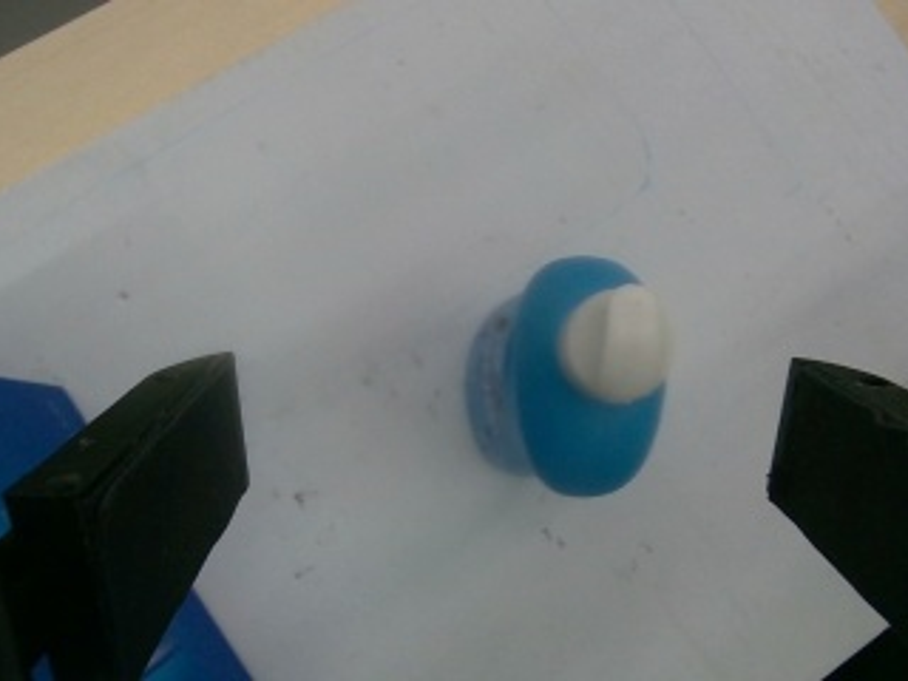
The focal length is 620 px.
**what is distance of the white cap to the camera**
roughly 17.7 centimetres

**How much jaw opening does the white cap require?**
roughly 2.9 centimetres

